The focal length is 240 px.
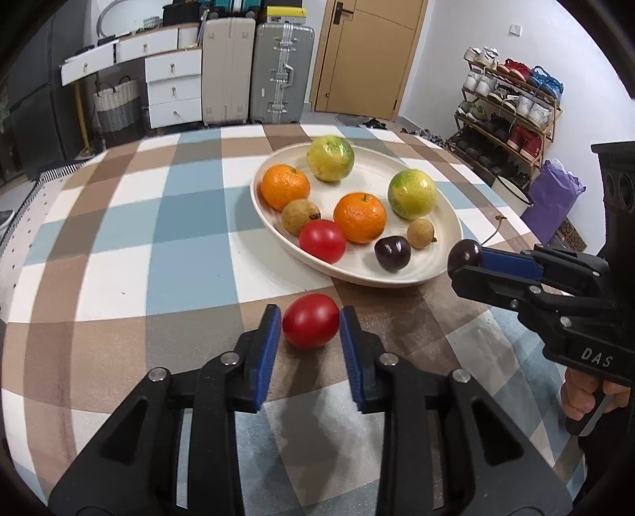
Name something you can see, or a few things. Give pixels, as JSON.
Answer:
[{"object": "red tomato", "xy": [310, 326]}]

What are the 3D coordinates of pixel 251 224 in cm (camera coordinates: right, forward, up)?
(-6.4, 25.4, 2.8)

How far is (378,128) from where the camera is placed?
2.049 meters

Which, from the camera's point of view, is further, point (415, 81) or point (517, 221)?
point (415, 81)

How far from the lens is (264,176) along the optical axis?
0.270 meters

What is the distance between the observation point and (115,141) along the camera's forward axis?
4.413 feet

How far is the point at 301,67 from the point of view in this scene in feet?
4.323

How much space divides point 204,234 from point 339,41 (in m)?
2.498

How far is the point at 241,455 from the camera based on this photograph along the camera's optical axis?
0.364 feet

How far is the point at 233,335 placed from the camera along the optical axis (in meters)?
0.171

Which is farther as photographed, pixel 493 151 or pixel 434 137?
pixel 434 137

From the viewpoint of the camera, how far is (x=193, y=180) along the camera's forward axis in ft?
0.961

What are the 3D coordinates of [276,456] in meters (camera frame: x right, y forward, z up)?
(-0.023, 0.115, -0.134)

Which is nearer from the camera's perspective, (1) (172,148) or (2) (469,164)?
(1) (172,148)

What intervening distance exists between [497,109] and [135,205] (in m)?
2.345

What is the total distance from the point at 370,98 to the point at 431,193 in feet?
8.658

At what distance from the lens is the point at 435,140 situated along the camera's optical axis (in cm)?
198.1

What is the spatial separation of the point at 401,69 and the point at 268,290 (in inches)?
115.84
